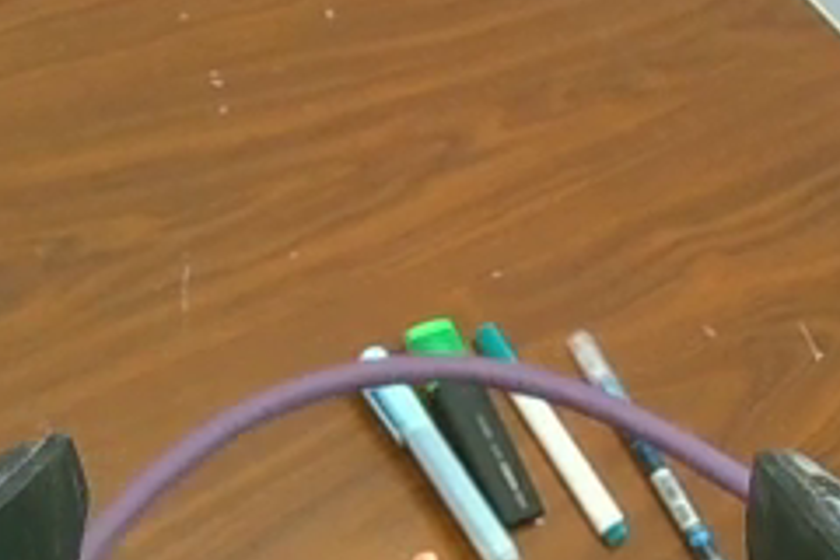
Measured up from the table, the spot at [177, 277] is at 0.000 meters.
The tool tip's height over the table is 0.391 meters.
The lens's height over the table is 0.516 meters.
